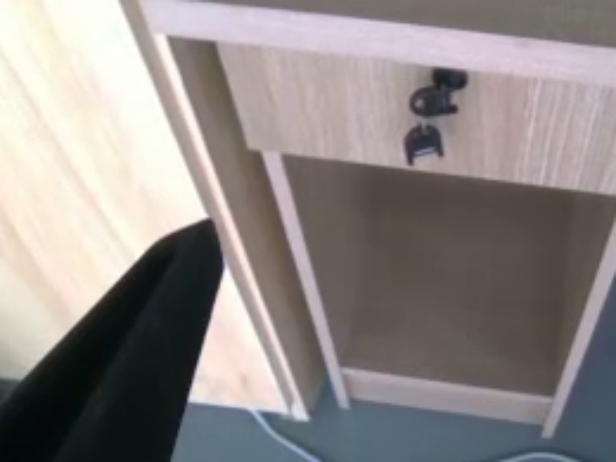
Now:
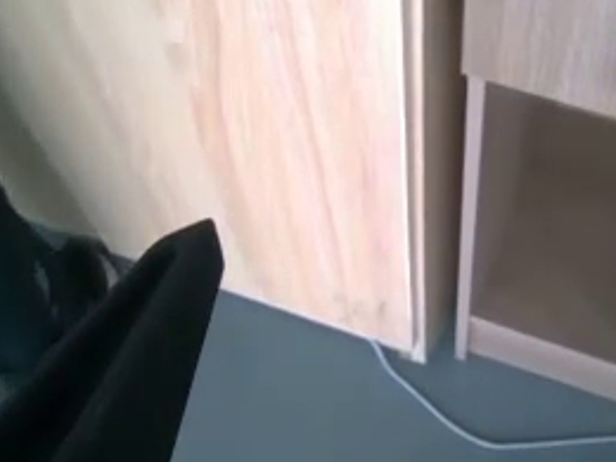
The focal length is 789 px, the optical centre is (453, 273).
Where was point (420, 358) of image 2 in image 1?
[302, 416]
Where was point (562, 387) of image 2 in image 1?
[452, 417]
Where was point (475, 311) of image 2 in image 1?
[345, 363]
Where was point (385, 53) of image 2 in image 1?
[157, 144]
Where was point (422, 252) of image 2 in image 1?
[268, 322]
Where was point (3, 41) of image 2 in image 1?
out of view
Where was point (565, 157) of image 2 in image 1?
[414, 182]
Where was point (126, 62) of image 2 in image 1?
out of view
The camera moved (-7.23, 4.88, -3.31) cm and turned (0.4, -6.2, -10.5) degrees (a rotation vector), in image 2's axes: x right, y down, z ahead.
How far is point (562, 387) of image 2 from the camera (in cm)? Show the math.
Same point in image 1: (452, 417)
Lens distortion: small
Without the rotation = (452, 417) rotated by (-0.4, 6.2, 10.5) degrees = (510, 428)
Parallax in x = 510 - 562 = -52 px
Pixels from centre = 510 - 453 = 57 px
Depth = (focal length · move right - pixels from centre · move ahead) / parallax = (789 · (-7.23) - 57 · (-3.31)) / (-52) = (-5704.47 - (-188.67)) / (-52) = -5515.8 / (-52) = 106.1 cm
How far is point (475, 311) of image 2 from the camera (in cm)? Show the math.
Same point in image 1: (345, 363)
Lens distortion: small
Without the rotation = (345, 363) rotated by (-0.4, 6.2, 10.5) degrees = (416, 354)
Parallax in x = 416 - 475 = -59 px
Pixels from centre = 416 - 453 = -37 px
Depth = (focal length · move right - pixels from centre · move ahead) / parallax = (789 · (-7.23) - (-37) · (-3.31)) / (-59) = (-5704.47 - 122.47) / (-59) = -5826.94 / (-59) = 98.8 cm
